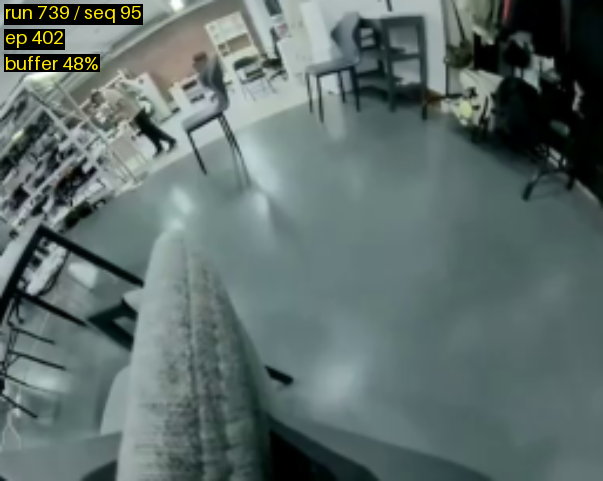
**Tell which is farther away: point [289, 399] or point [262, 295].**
point [262, 295]

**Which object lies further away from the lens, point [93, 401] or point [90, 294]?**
point [90, 294]

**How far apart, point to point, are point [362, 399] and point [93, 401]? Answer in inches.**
50.5

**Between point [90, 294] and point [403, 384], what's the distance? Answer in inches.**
77.8

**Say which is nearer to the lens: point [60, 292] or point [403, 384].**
point [403, 384]

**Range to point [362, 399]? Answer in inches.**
25.9

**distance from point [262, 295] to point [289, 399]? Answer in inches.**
17.9

